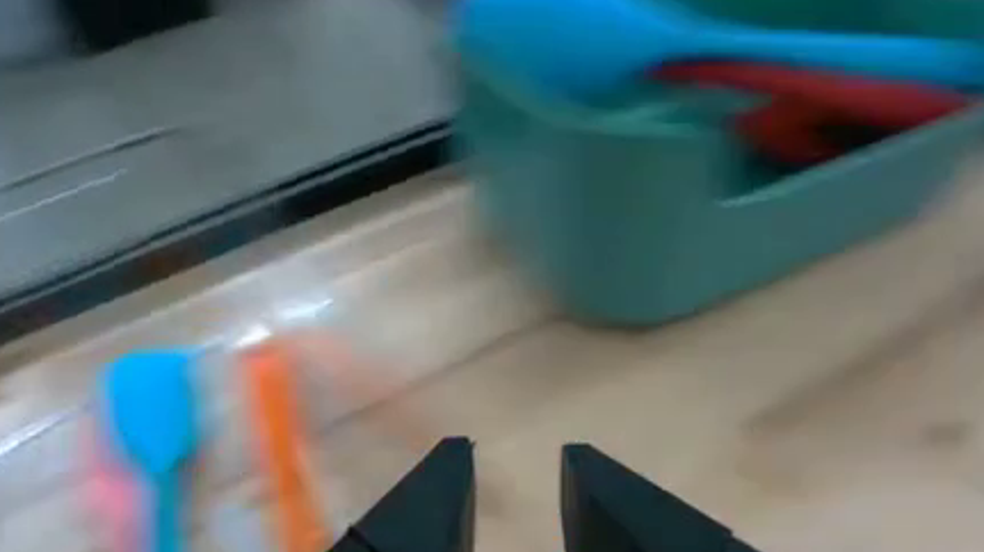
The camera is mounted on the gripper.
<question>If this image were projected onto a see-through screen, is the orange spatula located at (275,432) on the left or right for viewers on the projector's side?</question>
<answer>left</answer>
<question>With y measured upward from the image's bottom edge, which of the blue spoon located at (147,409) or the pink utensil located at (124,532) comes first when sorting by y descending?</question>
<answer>the blue spoon</answer>
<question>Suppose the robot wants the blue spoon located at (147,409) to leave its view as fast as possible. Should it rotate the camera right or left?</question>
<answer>right</answer>
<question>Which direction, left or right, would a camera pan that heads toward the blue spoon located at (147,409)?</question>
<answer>left</answer>
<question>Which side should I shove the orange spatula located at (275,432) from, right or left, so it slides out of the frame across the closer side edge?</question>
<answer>right</answer>
